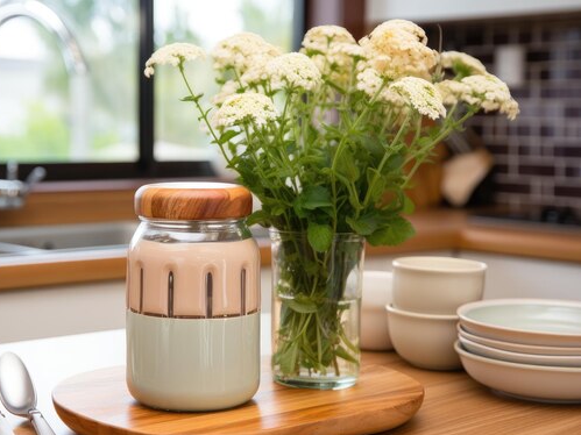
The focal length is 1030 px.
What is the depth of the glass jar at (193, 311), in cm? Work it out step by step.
Edge pixels: (193, 182), (193, 411)
Physical size ≈ 23.3 cm
Size in pixels = 411 − 182 = 229 px
Depth = focal length × physical size ÷ size in pixels = 1030 × 23.3 ÷ 229 = 104.8 cm
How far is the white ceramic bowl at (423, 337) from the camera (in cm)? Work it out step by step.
Edge pixels: (388, 332), (457, 332)
Physical size ≈ 9.0 cm
Size in pixels = 457 − 388 = 69 px
Depth = focal length × physical size ÷ size in pixels = 1030 × 9.0 ÷ 69 = 134.3 cm
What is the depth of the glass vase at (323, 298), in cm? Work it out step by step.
Edge pixels: (300, 232), (294, 386)
Physical size ≈ 17.6 cm
Size in pixels = √((300 − 294)² + (386 − 232)²) = 154 px
Depth = focal length × physical size ÷ size in pixels = 1030 × 17.6 ÷ 154 = 117.7 cm
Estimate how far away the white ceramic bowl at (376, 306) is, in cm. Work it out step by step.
Edge pixels: (376, 270), (376, 350)
Physical size ≈ 11.2 cm
Size in pixels = 350 − 270 = 80 px
Depth = focal length × physical size ÷ size in pixels = 1030 × 11.2 ÷ 80 = 144.2 cm
